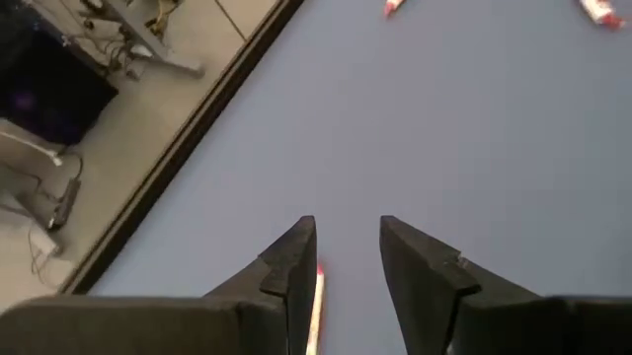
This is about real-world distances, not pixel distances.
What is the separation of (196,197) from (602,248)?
0.34 metres

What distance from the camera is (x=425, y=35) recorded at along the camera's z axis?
0.33 meters

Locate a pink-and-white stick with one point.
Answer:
(316, 297)

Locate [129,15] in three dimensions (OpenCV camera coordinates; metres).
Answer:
(-1.066, -0.934, 1.788)

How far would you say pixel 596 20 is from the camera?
26.8cm

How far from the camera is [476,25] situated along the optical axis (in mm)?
316

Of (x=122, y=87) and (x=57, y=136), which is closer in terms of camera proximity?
(x=57, y=136)

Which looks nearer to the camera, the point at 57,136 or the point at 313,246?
the point at 313,246

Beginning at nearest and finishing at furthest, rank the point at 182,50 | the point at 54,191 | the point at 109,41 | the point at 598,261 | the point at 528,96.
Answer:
1. the point at 598,261
2. the point at 528,96
3. the point at 54,191
4. the point at 182,50
5. the point at 109,41

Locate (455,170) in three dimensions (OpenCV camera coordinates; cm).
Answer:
(11.1, -0.8, 25.8)

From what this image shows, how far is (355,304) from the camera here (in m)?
0.24

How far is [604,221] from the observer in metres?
0.21

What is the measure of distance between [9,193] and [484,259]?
2694 millimetres

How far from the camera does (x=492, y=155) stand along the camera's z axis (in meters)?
0.25

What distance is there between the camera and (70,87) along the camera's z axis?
1920mm

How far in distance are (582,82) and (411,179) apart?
15.7 centimetres

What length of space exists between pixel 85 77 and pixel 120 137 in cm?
47.1

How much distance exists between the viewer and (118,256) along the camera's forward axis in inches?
12.89
